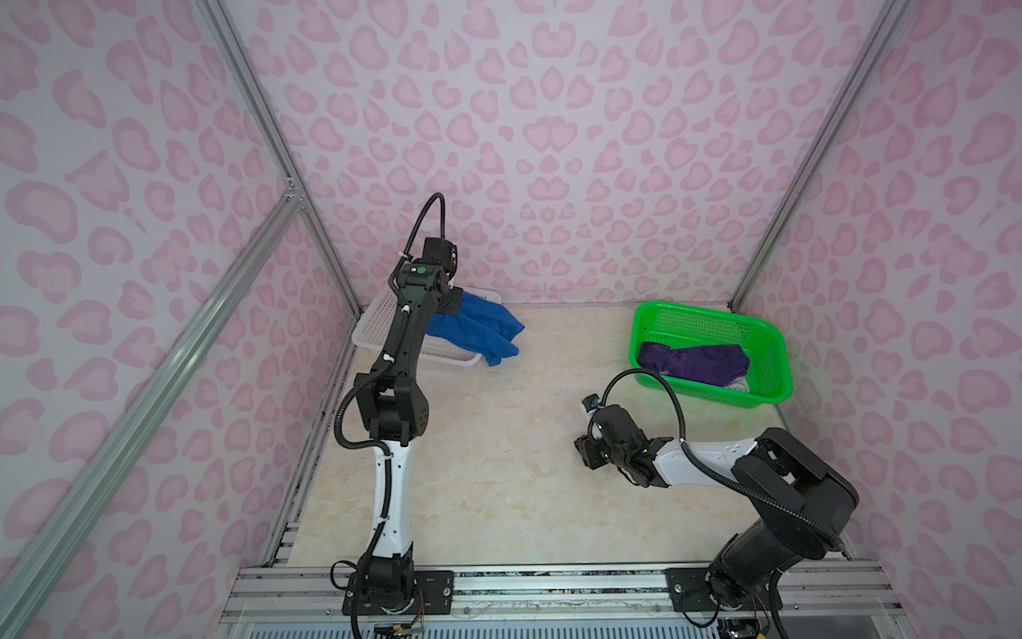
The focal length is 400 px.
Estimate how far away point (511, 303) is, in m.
1.242
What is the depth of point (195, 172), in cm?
68.6
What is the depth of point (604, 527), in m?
0.826
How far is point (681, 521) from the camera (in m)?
0.836
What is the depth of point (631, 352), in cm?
100.3
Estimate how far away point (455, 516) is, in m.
0.844
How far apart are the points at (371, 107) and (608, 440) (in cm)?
83.9
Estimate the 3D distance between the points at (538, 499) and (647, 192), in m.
0.775
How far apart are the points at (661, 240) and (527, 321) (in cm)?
43.9
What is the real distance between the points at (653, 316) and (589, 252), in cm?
25.2
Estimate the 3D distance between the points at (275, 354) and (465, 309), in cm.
44.5
